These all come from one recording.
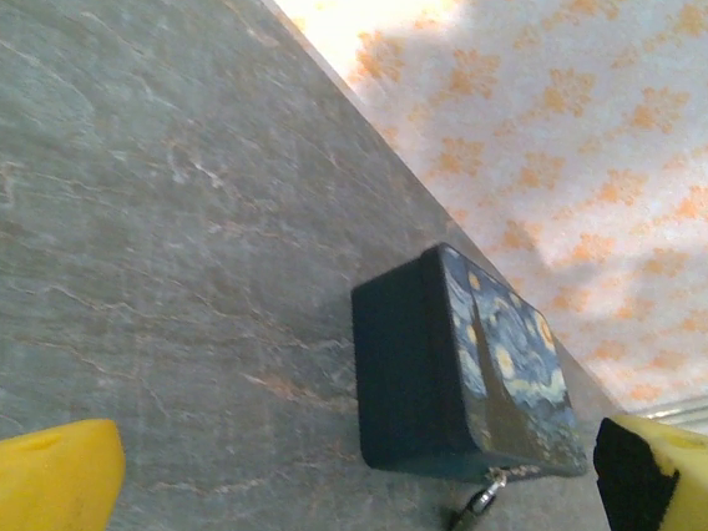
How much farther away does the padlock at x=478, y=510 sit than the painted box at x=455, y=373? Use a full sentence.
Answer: Along the optical axis, the padlock at x=478, y=510 is offset behind the painted box at x=455, y=373 by 4.6 centimetres.
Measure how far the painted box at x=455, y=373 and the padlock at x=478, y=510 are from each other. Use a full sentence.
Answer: The padlock at x=478, y=510 lies at a distance from the painted box at x=455, y=373 of about 11.0 centimetres.
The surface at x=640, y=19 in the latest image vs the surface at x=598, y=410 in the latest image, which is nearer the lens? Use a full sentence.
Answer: Looking at the surface at x=640, y=19 in the latest image and the surface at x=598, y=410 in the latest image, the camera sits closer to the surface at x=640, y=19 in the latest image.
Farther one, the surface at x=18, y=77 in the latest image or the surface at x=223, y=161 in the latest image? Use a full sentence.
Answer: For the surface at x=18, y=77 in the latest image versus the surface at x=223, y=161 in the latest image, the deeper object is the surface at x=223, y=161 in the latest image.
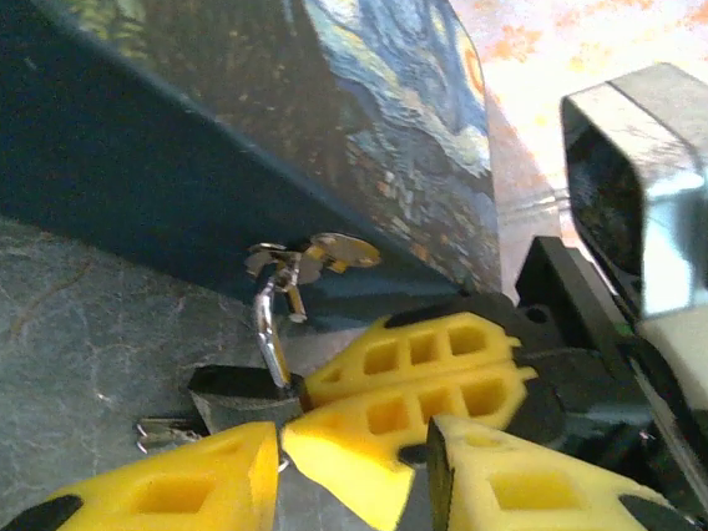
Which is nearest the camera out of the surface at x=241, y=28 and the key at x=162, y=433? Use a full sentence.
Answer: For the surface at x=241, y=28 versus the key at x=162, y=433, closer to the camera is the surface at x=241, y=28.
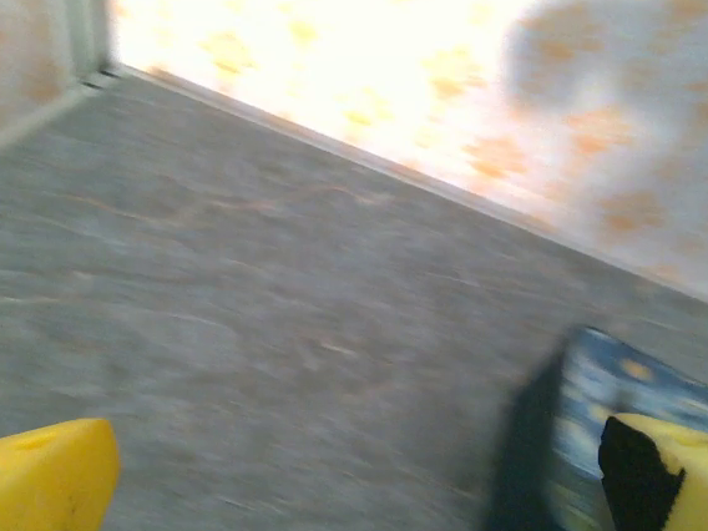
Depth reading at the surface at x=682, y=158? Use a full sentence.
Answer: From the viewpoint of this photo, the surface at x=682, y=158 is 43.9 centimetres away.
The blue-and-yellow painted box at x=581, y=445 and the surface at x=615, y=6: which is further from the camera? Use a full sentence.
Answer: Of the blue-and-yellow painted box at x=581, y=445 and the surface at x=615, y=6, the one farther from the camera is the surface at x=615, y=6.
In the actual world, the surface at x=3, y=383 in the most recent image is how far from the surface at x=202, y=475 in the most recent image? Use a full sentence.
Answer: The segment joining the surface at x=3, y=383 in the most recent image and the surface at x=202, y=475 in the most recent image has a length of 11.5 centimetres.
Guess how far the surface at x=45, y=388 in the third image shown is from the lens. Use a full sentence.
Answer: The surface at x=45, y=388 in the third image shown sits 25.5 centimetres from the camera.
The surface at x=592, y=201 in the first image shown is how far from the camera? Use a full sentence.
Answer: The distance between the lens and the surface at x=592, y=201 in the first image shown is 57.2 centimetres.
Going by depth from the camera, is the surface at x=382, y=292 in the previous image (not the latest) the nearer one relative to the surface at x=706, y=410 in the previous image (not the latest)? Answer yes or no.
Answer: No.
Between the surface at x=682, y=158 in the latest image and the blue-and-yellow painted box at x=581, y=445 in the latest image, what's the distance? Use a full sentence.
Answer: The segment joining the surface at x=682, y=158 in the latest image and the blue-and-yellow painted box at x=581, y=445 in the latest image has a length of 33.5 centimetres.
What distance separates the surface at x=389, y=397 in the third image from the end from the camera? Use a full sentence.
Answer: Relative to the camera, the surface at x=389, y=397 in the third image from the end sits at a depth of 28.8 centimetres.
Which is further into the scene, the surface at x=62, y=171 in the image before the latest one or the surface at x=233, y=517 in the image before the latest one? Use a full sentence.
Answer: From the camera's viewpoint, the farther of the surface at x=62, y=171 in the image before the latest one and the surface at x=233, y=517 in the image before the latest one is the surface at x=62, y=171 in the image before the latest one.
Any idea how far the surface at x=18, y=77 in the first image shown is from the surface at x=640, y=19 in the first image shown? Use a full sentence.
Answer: The straight-line distance between the surface at x=18, y=77 in the first image shown and the surface at x=640, y=19 in the first image shown is 47.7 centimetres.
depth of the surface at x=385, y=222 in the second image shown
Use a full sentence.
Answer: Judging by eye, the surface at x=385, y=222 in the second image shown is 11.9 centimetres from the camera.
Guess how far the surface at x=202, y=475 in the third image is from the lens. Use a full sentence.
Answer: The surface at x=202, y=475 in the third image sits 24.8 centimetres from the camera.
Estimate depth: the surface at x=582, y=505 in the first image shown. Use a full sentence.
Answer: Along the camera's viewing axis, the surface at x=582, y=505 in the first image shown is 51.9 centimetres out.
